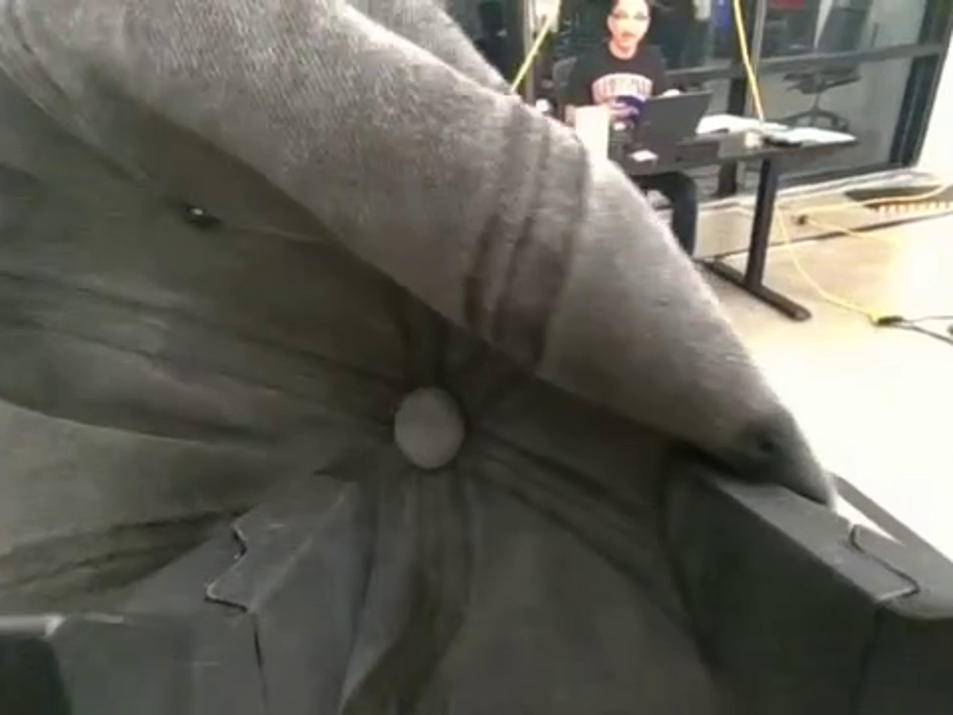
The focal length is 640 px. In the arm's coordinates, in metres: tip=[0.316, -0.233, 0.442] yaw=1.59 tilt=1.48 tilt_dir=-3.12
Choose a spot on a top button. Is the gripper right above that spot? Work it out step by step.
Top button: at (427, 424)
Going straight down, the gripper lands at: (531, 467)
Gap right in the picture ≈ -0.017 m
Gap up in the picture ≈ 0.000 m
Picture right, in the arm's axes = (cos(yaw), sin(yaw)) = (cos(1.59), sin(1.59)) = (-0.019, 1.000)
Picture up, in the arm's axes = (-sin(yaw), cos(yaw)) = (-1.000, -0.019)
Move = gap right · picture right + gap up · picture up = -0.017 · (-0.019, 1.000) + 0.000 · (-1.000, -0.019) = (0.000, -0.017) m
New position = tip + move = (0.316, -0.233) + (0.000, -0.017) = (0.316, -0.250) m
Distance to move = √(0.000² + (-0.017)²) = 0.017 m
Lined up (within 0.02 m)? 0.017 < 0.02, so yes
